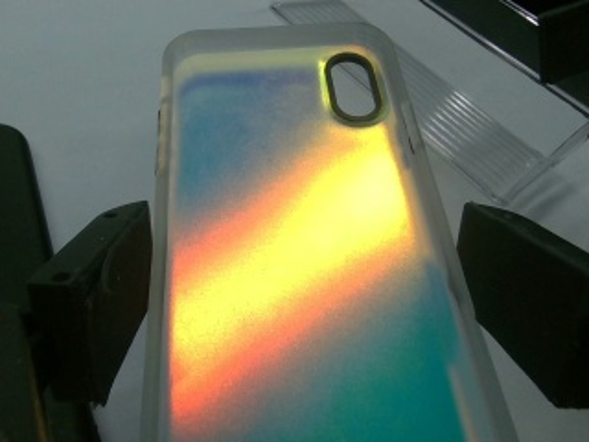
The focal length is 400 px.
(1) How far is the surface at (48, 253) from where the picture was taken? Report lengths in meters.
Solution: 0.142 m
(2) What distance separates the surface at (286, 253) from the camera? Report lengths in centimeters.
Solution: 8.6 cm
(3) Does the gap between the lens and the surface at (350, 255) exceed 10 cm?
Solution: no
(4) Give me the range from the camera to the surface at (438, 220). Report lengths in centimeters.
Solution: 9.1 cm
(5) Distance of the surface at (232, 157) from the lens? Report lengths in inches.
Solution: 3.7 in
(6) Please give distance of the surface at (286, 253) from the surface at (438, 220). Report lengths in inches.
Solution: 1.4 in
